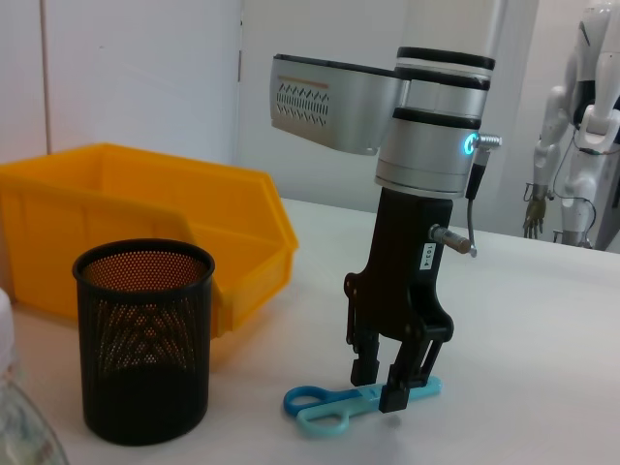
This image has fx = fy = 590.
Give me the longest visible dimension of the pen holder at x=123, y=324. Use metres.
Around 0.13 metres long.

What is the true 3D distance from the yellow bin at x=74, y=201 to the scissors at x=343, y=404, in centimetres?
Straight line: 24 centimetres.

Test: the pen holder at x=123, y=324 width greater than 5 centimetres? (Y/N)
Y

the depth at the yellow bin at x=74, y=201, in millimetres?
Somewhere near 436 millimetres.

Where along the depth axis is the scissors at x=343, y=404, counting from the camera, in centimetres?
40 centimetres or so.

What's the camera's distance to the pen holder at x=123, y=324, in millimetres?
331 millimetres, roughly.

